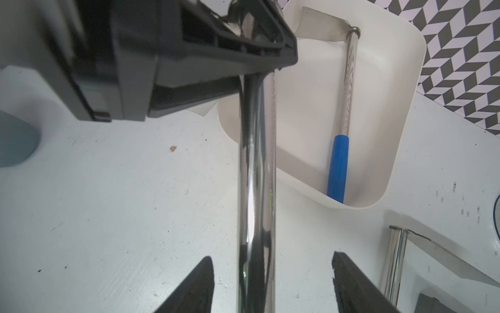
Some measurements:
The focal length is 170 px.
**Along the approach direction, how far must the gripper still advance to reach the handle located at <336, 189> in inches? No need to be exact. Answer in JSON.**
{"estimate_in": 7}

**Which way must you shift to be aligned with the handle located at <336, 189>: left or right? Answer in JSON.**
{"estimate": "right"}

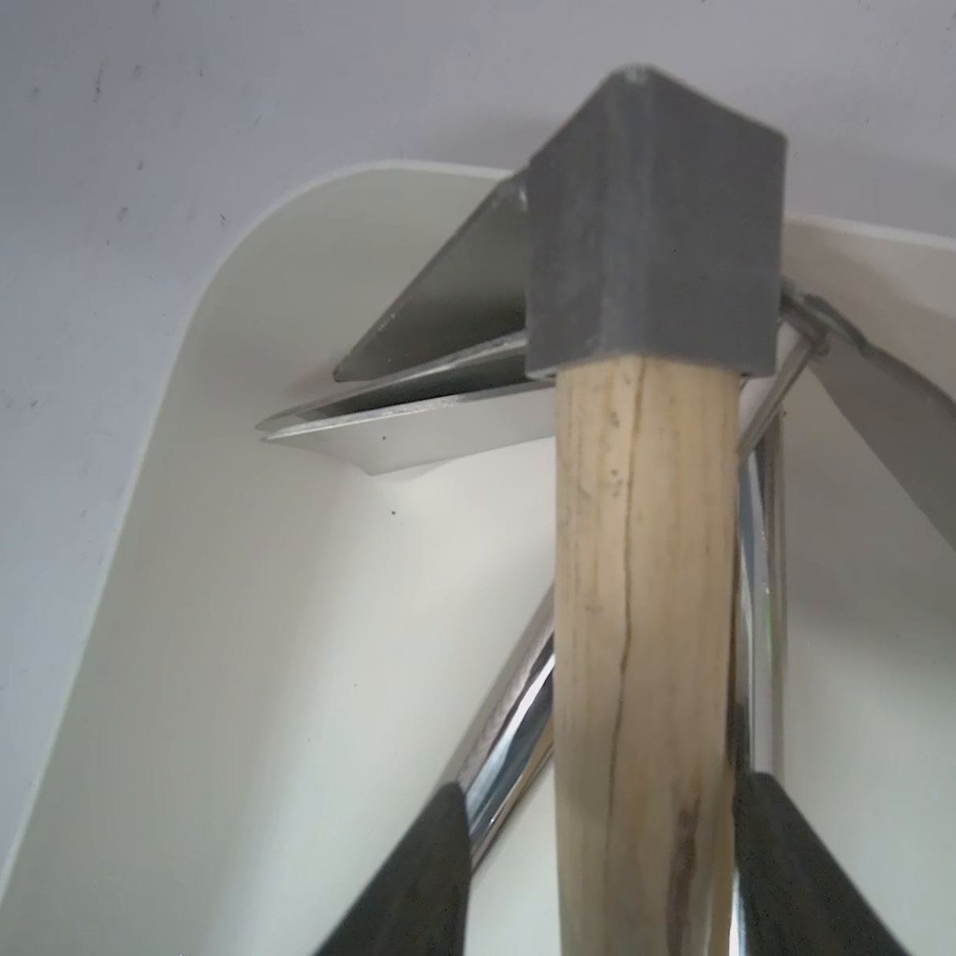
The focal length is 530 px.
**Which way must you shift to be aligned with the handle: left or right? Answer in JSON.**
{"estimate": "right"}

